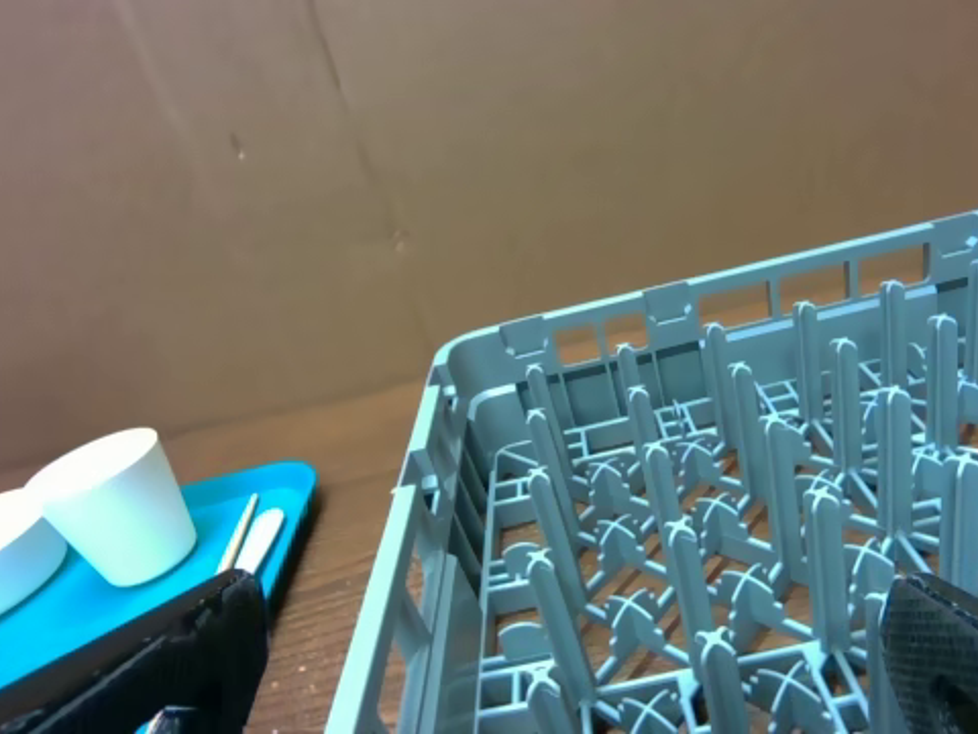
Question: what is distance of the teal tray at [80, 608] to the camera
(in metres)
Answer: Roughly 0.426 m

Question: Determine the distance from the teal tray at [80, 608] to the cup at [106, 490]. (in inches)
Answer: Roughly 3.9 in

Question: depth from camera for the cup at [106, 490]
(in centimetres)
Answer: Roughly 39.4 cm

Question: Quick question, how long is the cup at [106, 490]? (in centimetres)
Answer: Roughly 10.2 cm

